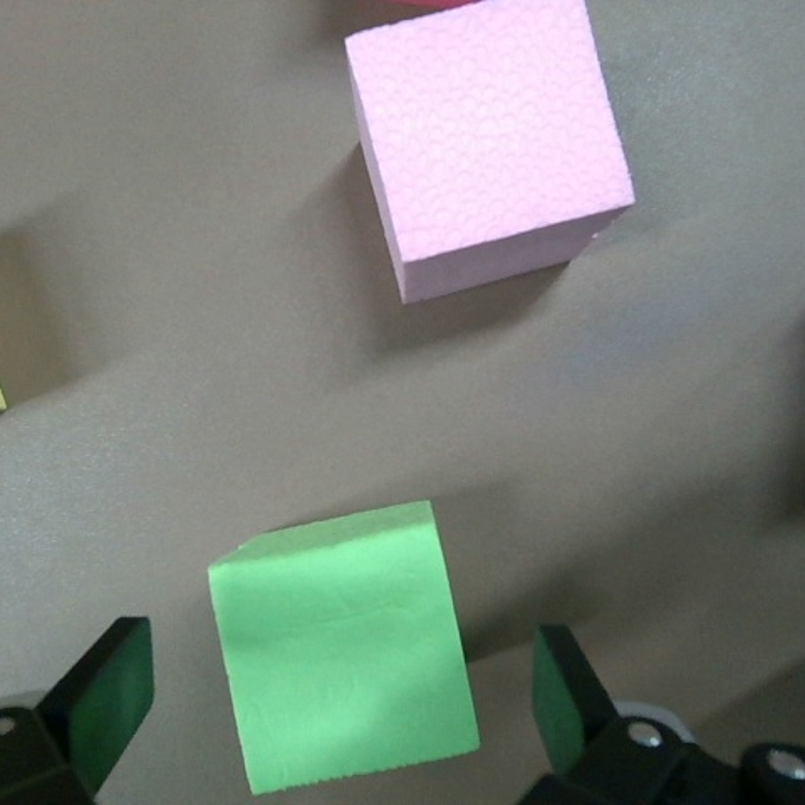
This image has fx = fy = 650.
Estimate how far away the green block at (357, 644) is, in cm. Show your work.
Real size ≈ 5.9 cm
Endpoints: (226, 670), (455, 625)
Size in the image = √((455 − 226)² + (670 − 625)²) = 233 px
Depth = focal length × real size / size in the image = 650 × 5.9 / 233 = 16.5 cm
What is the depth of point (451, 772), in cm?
22.4
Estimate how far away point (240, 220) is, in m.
0.224
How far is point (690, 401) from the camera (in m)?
0.221
